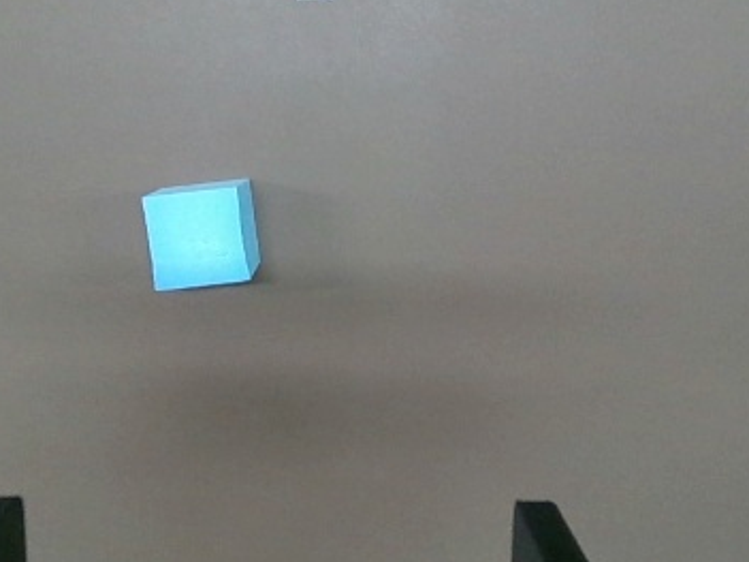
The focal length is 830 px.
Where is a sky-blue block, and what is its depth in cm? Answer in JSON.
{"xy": [201, 225], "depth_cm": 51.4}
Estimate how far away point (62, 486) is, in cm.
60.1
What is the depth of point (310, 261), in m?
0.575
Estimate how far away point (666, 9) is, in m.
0.546
